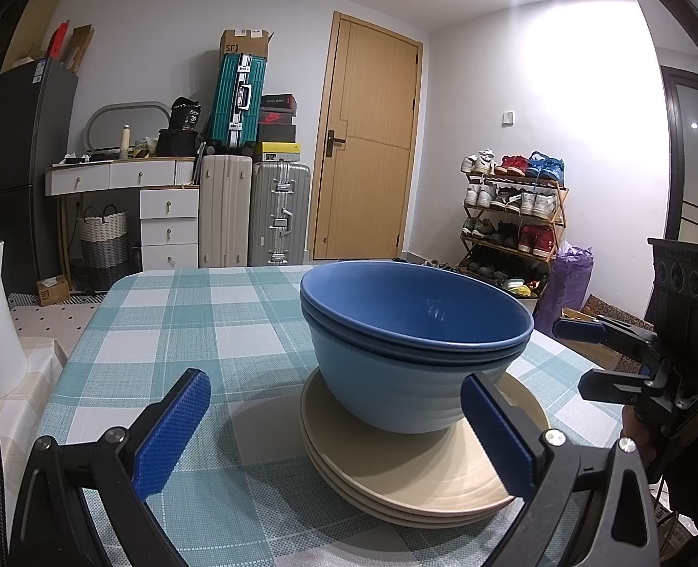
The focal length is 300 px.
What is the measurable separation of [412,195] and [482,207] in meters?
1.291

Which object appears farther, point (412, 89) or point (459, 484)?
point (412, 89)

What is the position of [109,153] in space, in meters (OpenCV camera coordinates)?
(-1.816, -0.999, 1.567)

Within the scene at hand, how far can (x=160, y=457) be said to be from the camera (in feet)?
0.205

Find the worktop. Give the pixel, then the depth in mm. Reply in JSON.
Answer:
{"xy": [171, 320], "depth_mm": 419}

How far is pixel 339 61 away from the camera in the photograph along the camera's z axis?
2366mm

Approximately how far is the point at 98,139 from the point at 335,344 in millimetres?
2688

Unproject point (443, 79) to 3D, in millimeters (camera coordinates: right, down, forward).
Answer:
(1100, -2277, 2661)

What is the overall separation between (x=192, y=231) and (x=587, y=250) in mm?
2645

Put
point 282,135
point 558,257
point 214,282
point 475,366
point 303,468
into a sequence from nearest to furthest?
1. point 475,366
2. point 303,468
3. point 214,282
4. point 558,257
5. point 282,135

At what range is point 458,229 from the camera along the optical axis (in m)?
2.759

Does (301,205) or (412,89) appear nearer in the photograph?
(301,205)

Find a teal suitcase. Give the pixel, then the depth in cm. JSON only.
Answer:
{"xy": [237, 106], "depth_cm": 167.9}

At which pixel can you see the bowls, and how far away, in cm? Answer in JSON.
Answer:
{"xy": [415, 350], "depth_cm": 14.4}

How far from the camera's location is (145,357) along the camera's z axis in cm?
31.6

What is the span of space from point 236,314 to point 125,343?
0.199m

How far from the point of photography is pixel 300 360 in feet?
1.251

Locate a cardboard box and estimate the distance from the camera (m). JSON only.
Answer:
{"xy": [244, 42], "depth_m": 1.593}

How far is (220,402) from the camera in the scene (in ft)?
0.908

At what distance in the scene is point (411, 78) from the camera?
276.0 cm

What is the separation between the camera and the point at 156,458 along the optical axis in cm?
6.0
